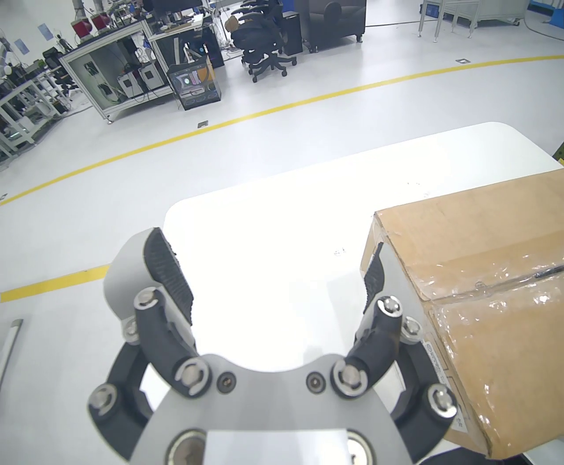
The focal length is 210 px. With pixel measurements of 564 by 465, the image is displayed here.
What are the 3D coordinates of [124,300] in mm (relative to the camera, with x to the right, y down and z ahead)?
(-63, 28, 87)

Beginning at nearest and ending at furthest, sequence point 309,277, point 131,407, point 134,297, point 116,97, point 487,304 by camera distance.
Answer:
point 131,407
point 134,297
point 487,304
point 309,277
point 116,97

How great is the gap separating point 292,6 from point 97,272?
406.4 cm

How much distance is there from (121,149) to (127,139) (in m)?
0.207

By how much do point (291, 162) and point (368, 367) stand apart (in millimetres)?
1607

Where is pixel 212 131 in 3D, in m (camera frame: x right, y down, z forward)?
(-0.611, -1.021, 2.052)

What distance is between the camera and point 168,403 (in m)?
0.054

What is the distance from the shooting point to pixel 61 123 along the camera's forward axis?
11.020 feet

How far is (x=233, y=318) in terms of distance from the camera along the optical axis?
1.293 ft

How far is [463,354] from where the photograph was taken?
170mm

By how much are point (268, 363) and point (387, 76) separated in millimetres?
2720

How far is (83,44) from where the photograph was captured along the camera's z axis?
211.6cm

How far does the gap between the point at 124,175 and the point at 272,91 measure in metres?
1.761

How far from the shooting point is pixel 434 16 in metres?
2.828

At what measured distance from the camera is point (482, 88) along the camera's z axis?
65.08 inches

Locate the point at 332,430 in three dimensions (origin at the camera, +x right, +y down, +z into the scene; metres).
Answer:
(0.014, 0.048, 0.049)

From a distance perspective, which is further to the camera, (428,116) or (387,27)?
(387,27)

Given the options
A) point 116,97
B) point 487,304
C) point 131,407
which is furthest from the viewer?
point 116,97

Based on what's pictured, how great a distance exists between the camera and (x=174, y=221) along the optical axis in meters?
0.574

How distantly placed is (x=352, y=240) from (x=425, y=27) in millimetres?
4164

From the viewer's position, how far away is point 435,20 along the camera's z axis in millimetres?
2753

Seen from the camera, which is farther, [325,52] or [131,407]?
[325,52]

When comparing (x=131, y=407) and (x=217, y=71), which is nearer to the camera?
(x=131, y=407)
